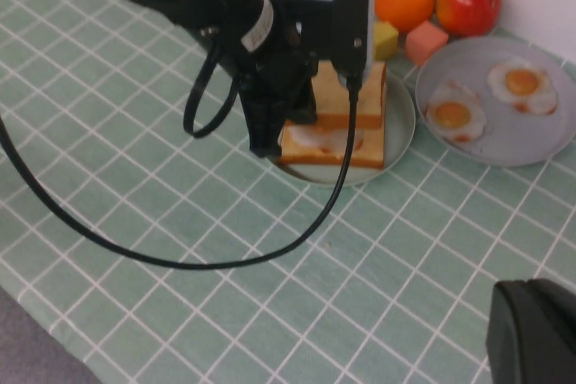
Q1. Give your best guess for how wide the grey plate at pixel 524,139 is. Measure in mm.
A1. 187 millimeters.

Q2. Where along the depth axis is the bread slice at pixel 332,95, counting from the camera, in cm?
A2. 50.7 centimeters.

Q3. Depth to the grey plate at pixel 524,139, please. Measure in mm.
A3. 550 millimeters.

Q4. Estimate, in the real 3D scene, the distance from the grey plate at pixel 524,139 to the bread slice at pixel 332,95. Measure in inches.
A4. 8.9 inches.

